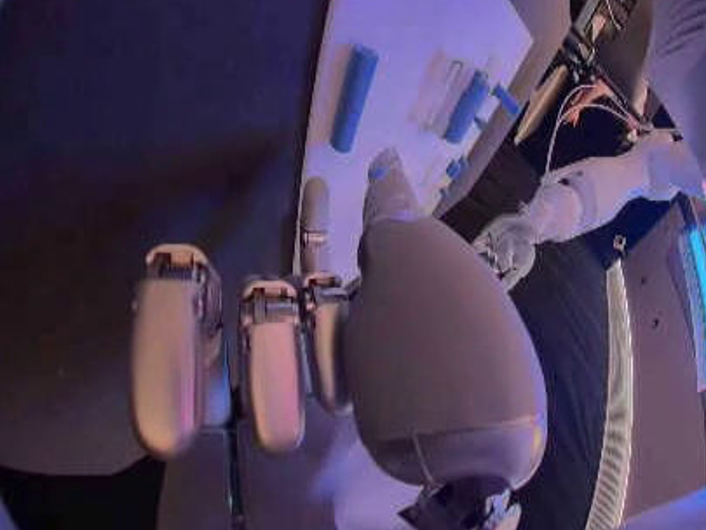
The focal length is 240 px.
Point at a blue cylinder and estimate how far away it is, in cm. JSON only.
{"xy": [361, 68], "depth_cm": 10.4}
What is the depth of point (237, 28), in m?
0.069
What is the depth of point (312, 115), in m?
0.125
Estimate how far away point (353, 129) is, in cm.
12.8
